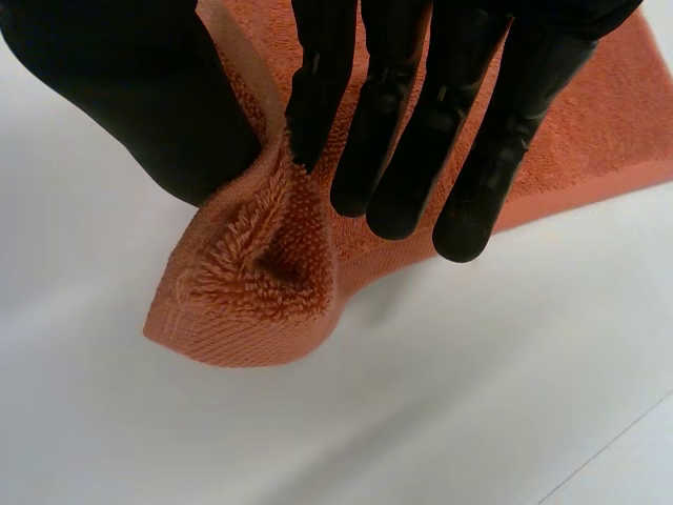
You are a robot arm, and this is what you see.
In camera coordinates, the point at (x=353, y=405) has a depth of 22.3 centimeters.
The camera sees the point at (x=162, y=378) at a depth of 21.4 centimeters.
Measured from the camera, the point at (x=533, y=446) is 23.5 centimeters away.
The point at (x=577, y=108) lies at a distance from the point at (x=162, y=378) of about 29.5 centimeters.
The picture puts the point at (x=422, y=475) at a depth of 22.5 centimeters.
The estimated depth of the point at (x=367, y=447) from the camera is 22.2 centimeters.
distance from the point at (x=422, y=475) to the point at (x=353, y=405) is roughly 5.4 centimeters
